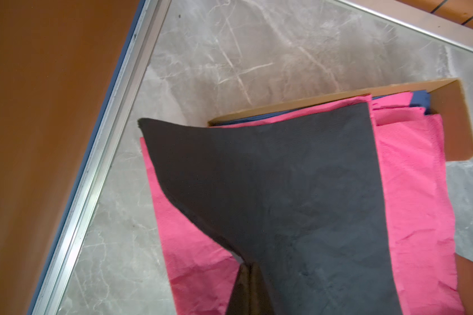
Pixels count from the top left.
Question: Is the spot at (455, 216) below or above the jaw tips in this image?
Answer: above

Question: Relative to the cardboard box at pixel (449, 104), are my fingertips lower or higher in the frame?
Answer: lower

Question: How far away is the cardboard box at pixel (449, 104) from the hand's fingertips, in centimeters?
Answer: roughly 20.2 cm

